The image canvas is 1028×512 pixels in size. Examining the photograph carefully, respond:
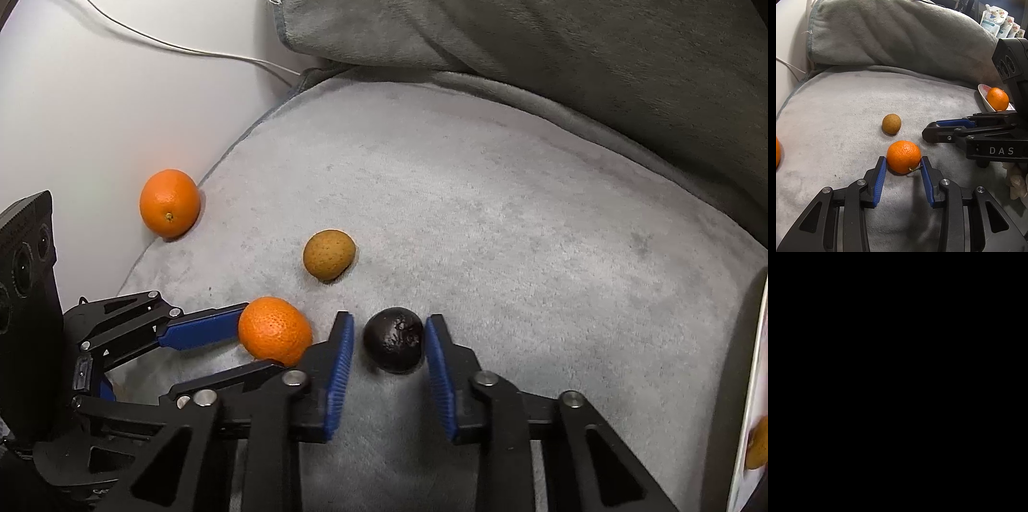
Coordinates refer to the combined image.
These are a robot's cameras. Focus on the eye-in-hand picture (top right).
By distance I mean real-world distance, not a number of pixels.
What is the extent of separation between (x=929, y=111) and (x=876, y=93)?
0.097 meters

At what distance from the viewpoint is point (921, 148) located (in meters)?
0.150

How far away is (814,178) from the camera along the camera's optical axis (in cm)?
9.5

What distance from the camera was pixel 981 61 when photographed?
0.755 ft

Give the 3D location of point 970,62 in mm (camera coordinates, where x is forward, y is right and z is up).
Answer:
(235, 174, 164)

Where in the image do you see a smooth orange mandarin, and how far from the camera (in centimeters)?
(997, 98), 22.8 centimeters

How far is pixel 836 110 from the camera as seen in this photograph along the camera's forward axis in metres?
0.163

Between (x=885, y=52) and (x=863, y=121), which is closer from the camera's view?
(x=863, y=121)

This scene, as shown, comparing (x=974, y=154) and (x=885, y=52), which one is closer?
(x=974, y=154)

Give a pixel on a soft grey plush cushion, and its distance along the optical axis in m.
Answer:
(832, 108), 0.164 m

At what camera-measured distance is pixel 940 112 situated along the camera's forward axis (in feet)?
0.668

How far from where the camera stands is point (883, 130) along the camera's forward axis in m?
0.157

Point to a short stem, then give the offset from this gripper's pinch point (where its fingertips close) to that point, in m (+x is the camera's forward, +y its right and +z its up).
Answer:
[915,169], offset (-0.011, 0.012, -0.008)

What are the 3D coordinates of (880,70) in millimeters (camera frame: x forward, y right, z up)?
(259, -52, 131)

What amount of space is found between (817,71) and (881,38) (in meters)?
0.167

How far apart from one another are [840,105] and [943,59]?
24.1 cm

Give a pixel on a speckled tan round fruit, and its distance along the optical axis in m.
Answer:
[891,123], 0.147 m

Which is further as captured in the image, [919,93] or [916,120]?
[919,93]

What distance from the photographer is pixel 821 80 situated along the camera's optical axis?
20.4 centimetres

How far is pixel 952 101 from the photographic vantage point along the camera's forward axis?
0.770 ft

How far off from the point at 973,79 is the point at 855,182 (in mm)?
364
